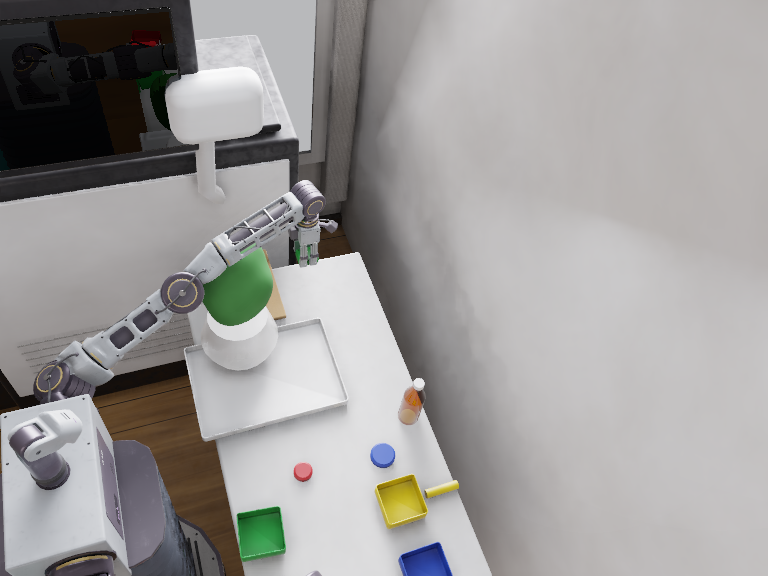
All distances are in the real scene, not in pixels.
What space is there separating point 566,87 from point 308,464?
1234 mm

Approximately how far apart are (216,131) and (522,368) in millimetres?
1128

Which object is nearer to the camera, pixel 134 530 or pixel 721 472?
pixel 721 472

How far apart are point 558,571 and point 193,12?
2315mm

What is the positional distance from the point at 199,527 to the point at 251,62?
66.74 inches

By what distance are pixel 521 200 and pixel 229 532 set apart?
1827 millimetres

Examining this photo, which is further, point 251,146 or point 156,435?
point 156,435

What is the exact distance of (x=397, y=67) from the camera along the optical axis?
248.4 centimetres

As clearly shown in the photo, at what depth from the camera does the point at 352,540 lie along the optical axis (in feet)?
6.05

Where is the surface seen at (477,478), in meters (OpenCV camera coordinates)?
(0.361, 0.736, 2.575)

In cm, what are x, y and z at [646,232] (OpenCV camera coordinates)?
(54.2, -11.5, 137.7)

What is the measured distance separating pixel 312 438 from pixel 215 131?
3.062 feet

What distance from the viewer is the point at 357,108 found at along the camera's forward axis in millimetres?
3046

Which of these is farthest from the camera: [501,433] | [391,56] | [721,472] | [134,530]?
[391,56]

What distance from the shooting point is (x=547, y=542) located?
6.928ft

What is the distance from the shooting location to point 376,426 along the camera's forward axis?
6.731 ft

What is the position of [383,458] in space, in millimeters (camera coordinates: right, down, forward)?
(-1, 505, 1976)

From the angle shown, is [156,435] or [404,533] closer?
[404,533]

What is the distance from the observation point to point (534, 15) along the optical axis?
5.224ft

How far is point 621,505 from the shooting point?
1.67 meters

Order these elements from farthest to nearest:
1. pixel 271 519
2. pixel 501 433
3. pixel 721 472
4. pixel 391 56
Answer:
pixel 391 56, pixel 501 433, pixel 271 519, pixel 721 472

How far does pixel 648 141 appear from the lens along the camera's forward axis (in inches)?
51.83

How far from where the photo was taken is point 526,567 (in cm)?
230.7
